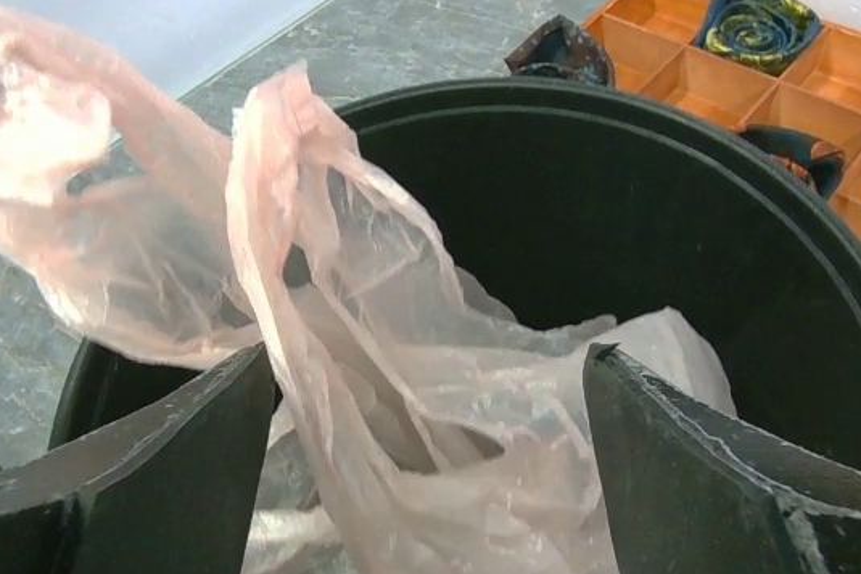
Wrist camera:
Q: For the part of the trash bin at (610, 208) to be kept by the crop, which half of the frame should be trimmed off, right or left?
A: left
Q: To hide the part of the trash bin at (610, 208), which half of the photo should you cover, the right or left?
A: right
